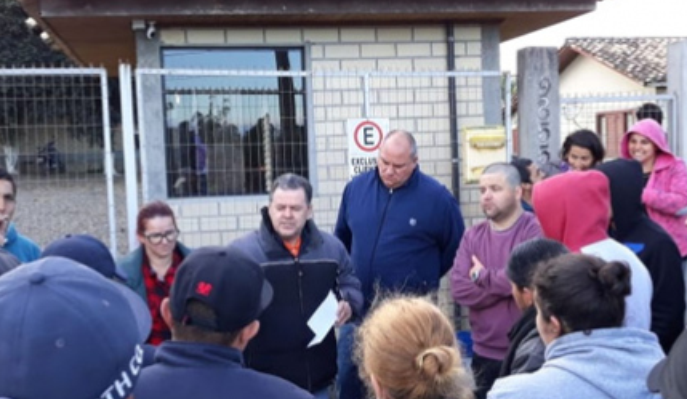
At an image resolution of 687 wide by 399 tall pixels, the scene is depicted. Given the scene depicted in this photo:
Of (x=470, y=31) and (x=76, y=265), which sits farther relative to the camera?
(x=470, y=31)

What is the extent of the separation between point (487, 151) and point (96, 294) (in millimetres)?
7060

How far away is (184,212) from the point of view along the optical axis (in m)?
8.42

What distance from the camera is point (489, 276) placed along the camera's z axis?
5.68 m

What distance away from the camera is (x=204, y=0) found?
8252 mm

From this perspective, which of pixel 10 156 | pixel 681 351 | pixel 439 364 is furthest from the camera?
pixel 10 156

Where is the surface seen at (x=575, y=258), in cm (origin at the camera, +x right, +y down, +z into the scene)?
(80, 20, 330)

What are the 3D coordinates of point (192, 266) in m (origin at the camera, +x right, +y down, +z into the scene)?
(-0.47, 0.21, 3.04)

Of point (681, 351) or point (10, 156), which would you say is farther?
point (10, 156)

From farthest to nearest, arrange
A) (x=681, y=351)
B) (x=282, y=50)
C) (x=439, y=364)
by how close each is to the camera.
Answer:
(x=282, y=50)
(x=439, y=364)
(x=681, y=351)

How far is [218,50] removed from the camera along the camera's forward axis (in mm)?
8799

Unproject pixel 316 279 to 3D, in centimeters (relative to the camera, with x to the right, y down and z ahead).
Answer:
(-15, 43, 519)

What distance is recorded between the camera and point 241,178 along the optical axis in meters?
8.69

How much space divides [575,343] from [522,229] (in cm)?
293

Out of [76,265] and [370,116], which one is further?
[370,116]

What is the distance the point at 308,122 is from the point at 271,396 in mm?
6156

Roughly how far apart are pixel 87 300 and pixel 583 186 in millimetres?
3537

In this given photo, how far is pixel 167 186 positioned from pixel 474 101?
9.73ft

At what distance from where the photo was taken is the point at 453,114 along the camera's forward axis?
9.03 meters

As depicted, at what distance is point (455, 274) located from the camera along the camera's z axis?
5946mm

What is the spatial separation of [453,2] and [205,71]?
232cm

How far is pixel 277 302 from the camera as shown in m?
5.07

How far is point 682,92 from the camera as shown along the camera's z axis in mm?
8994
